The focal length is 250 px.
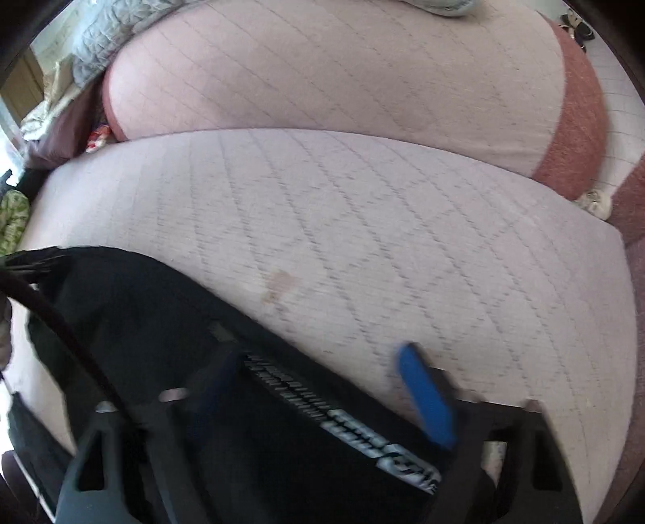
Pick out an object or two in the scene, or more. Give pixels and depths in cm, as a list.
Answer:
- pale pink quilted sofa seat (363,225): 15.0 cm

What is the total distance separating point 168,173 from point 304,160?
14.7 centimetres

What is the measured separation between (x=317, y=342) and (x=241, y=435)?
0.064 meters

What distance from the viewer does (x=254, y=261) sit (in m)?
0.146

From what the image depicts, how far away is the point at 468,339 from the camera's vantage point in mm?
112

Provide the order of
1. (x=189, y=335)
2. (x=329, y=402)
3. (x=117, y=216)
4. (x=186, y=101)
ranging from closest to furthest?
(x=329, y=402) → (x=189, y=335) → (x=117, y=216) → (x=186, y=101)

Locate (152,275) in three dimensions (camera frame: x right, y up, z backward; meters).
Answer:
(-0.112, 0.002, -0.141)

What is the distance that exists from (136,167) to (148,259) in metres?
0.185

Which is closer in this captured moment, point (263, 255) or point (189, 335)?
point (189, 335)

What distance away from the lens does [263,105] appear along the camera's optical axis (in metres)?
0.218

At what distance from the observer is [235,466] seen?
0.299 ft

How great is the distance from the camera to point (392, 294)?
0.128 meters

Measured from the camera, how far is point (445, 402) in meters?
0.070

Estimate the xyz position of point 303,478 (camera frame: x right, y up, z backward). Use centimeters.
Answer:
(-0.7, -9.4, -8.8)

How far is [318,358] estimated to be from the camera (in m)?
0.118

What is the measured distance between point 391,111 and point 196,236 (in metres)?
0.200

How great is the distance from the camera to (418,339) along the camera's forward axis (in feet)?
0.382

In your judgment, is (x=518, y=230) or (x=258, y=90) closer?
(x=518, y=230)
